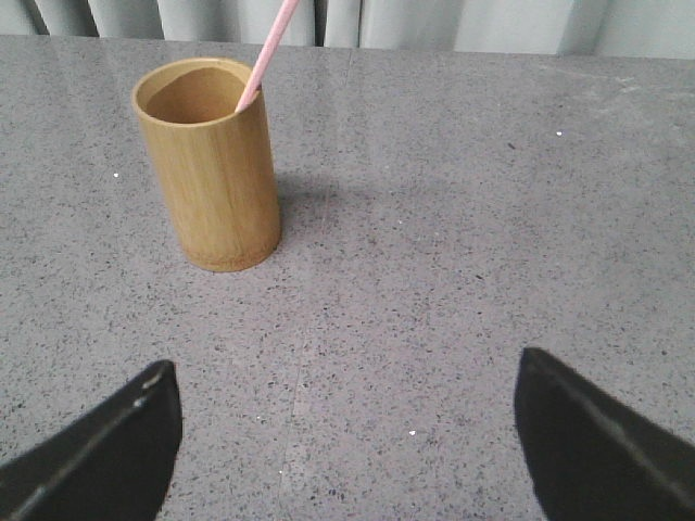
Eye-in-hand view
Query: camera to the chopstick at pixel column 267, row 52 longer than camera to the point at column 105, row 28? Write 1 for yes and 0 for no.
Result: 0
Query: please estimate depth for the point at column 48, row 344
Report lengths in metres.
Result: The camera is 0.35 metres from the point at column 48, row 344.
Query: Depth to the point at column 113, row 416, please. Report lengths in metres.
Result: Estimated at 0.09 metres.
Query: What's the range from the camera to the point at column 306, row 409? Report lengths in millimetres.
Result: Approximately 319 millimetres.
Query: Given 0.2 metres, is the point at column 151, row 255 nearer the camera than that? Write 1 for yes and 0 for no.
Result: 0
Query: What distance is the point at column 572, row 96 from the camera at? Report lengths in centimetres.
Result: It's roughly 56 centimetres from the lens.
